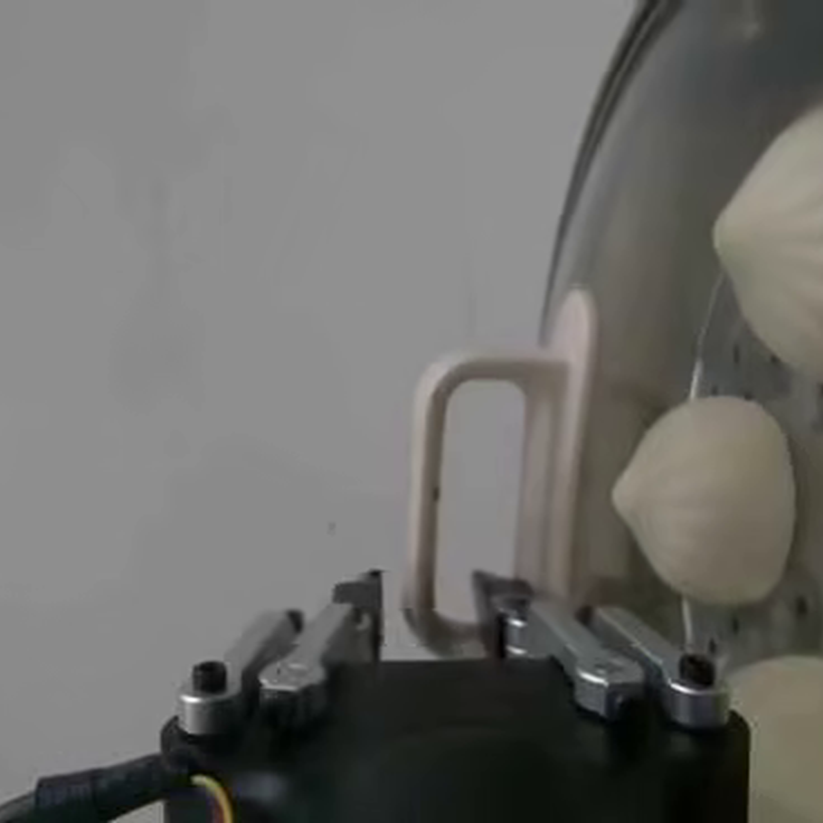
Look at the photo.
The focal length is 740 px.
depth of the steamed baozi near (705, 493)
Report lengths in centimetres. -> 24.7 centimetres.
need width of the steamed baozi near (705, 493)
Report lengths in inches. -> 2.5 inches.
